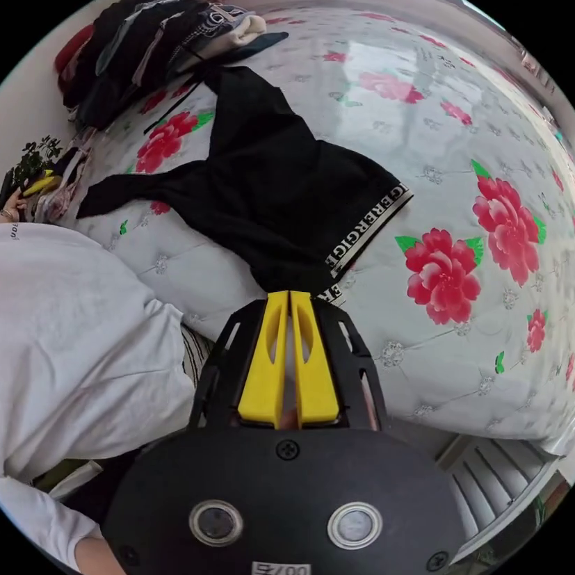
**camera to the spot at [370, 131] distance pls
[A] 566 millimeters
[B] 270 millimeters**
[B] 270 millimeters

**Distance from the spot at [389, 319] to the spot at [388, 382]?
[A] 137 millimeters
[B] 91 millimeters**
[B] 91 millimeters

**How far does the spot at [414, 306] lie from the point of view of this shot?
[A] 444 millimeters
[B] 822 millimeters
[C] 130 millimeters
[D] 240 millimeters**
[D] 240 millimeters

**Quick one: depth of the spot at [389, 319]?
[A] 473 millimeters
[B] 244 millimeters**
[B] 244 millimeters

